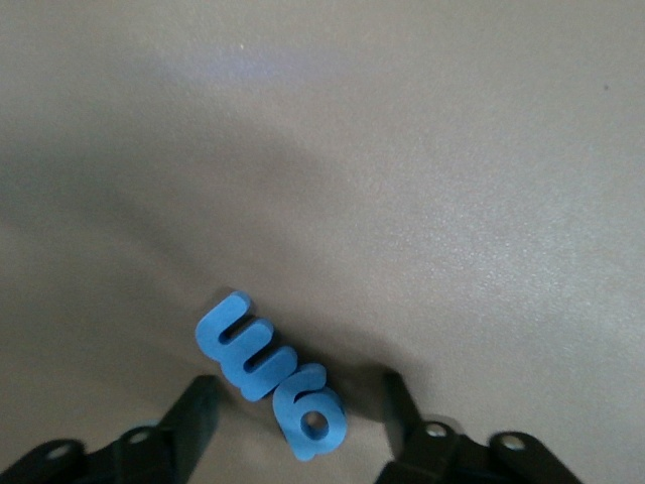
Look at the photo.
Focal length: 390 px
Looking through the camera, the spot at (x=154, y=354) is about 150 millimeters away.
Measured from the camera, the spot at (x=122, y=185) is 144 millimeters away.
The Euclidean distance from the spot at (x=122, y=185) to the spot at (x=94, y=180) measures 11 millimeters.
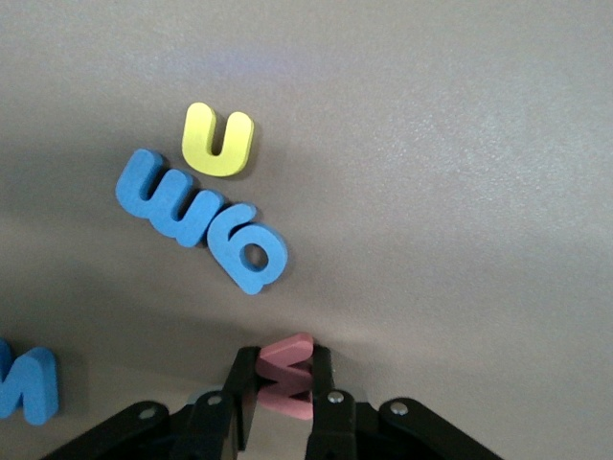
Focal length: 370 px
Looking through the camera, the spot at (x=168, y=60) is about 136 millimeters away.
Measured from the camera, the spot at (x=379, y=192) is 144 millimeters away.
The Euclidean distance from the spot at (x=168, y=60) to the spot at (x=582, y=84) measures 153 millimeters.
